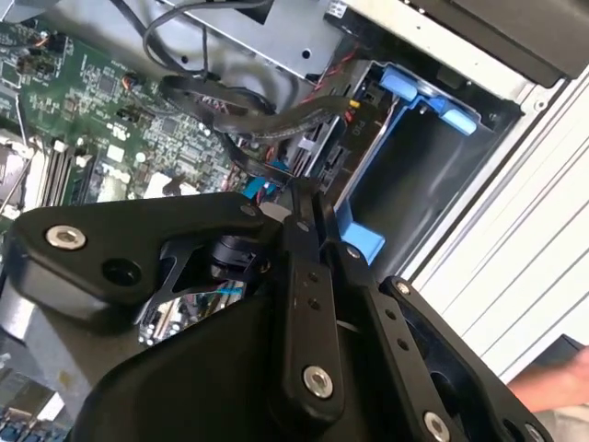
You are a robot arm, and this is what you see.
Question: Could you check which is nearer to the camera, point (16, 308) or point (440, 329)?
Answer: Point (16, 308)

Question: How far off is point (181, 40) from whoever took this picture?
Answer: 295 millimetres

Question: Please give distance of point (169, 284) from point (299, 309).
Answer: 36 millimetres

